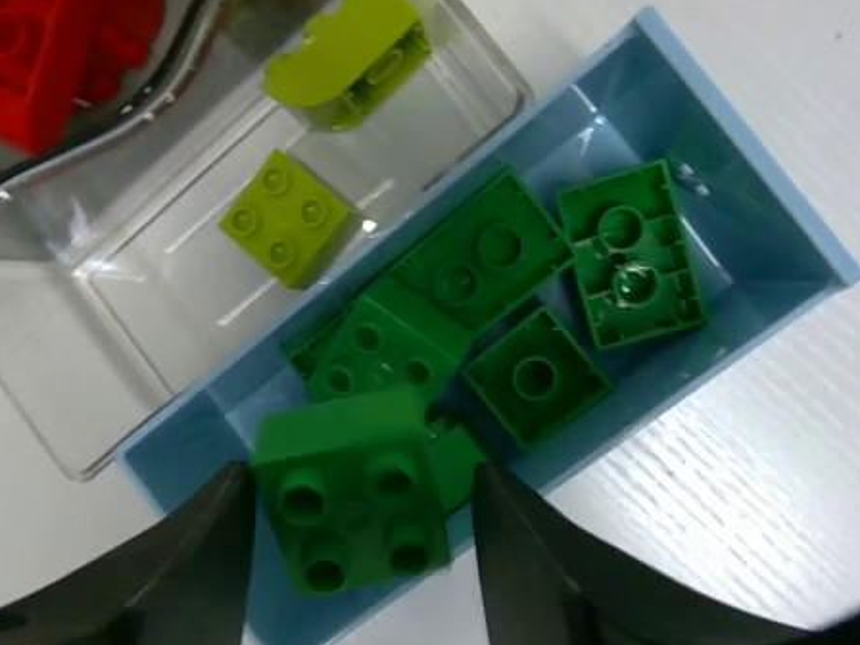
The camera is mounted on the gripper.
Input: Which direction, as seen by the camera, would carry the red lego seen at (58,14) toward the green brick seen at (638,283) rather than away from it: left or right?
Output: right
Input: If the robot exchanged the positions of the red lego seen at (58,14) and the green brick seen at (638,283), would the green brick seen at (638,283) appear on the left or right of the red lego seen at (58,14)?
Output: left
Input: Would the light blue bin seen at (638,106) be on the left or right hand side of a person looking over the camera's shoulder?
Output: right
